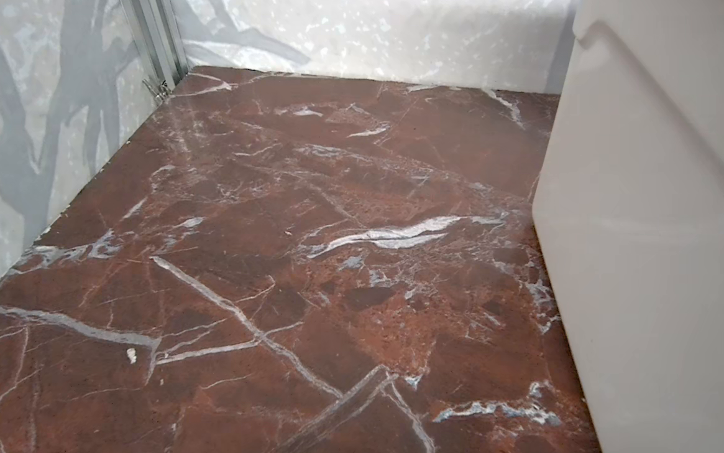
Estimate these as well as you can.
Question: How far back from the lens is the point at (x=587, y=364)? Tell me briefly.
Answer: The point at (x=587, y=364) sits 18.1 centimeters from the camera.

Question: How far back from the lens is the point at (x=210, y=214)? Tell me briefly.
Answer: The point at (x=210, y=214) sits 27.3 centimeters from the camera.

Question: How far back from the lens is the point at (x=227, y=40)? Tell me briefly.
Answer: The point at (x=227, y=40) sits 44.5 centimeters from the camera.

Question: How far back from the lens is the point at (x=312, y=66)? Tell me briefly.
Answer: The point at (x=312, y=66) sits 44.7 centimeters from the camera.

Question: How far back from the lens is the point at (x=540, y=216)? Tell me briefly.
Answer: The point at (x=540, y=216) sits 24.5 centimeters from the camera.

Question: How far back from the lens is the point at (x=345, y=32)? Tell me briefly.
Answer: The point at (x=345, y=32) sits 42.3 centimeters from the camera.

